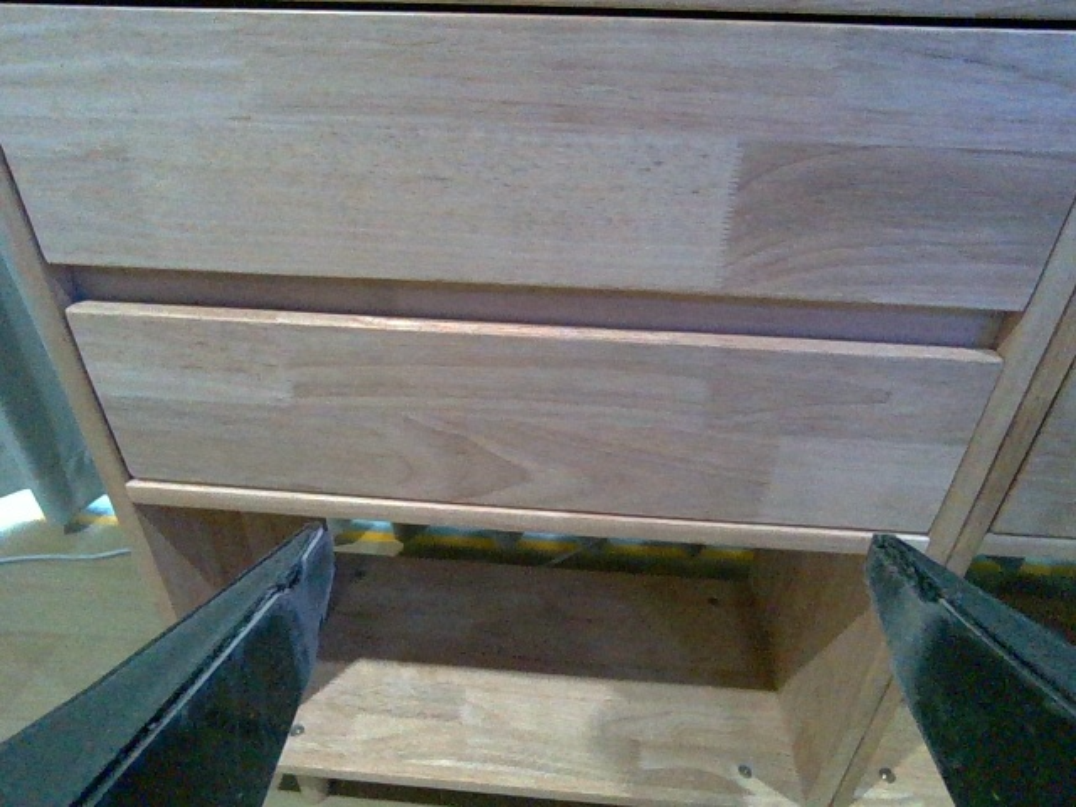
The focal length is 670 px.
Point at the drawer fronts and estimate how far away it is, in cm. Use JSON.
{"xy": [505, 404], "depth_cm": 40.9}
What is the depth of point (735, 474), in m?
0.424
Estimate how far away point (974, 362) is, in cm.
37.2
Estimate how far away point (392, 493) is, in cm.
45.5
